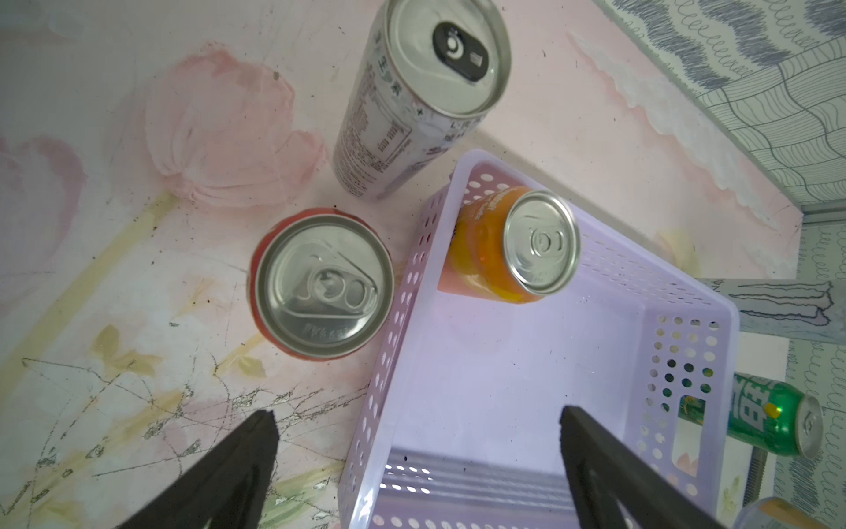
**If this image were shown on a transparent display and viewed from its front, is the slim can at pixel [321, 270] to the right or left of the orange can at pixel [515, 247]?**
left

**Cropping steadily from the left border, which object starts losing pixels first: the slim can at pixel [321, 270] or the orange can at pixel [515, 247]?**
the slim can

